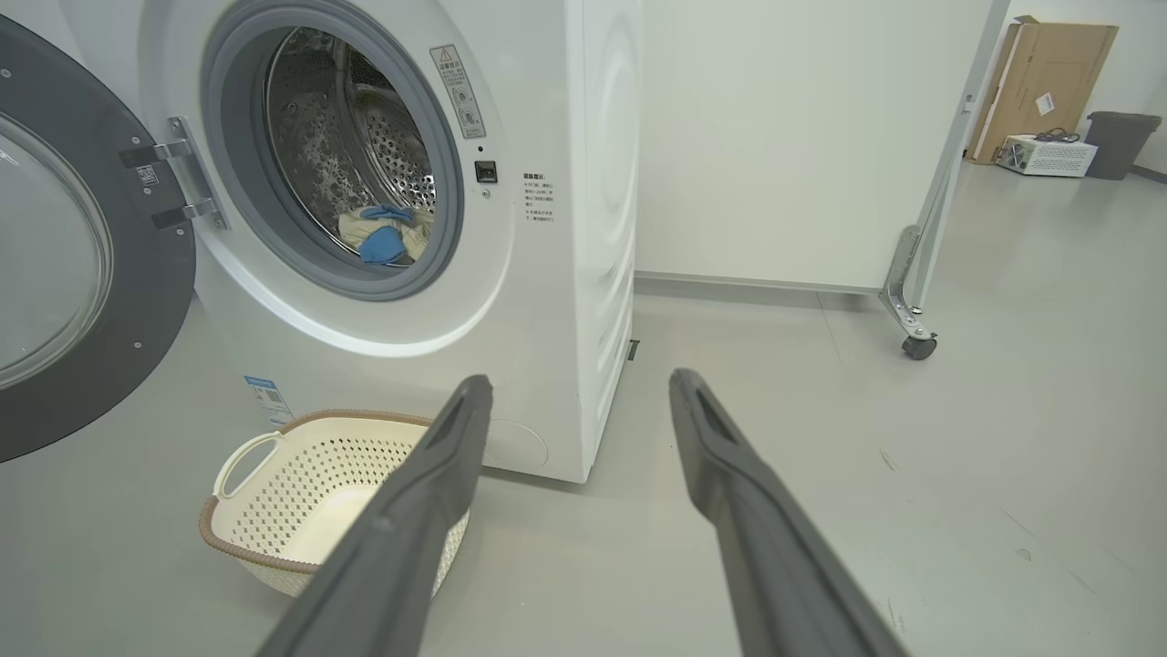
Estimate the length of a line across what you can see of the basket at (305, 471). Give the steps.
Real span ≈ 22.5 cm
Opposite edges: (237, 559), (354, 410)
Span in pixels = √((354 − 237)² + (559 − 410)²) = 189 px
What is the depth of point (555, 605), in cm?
55.2
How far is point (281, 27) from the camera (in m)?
0.440
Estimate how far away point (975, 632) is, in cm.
50.0
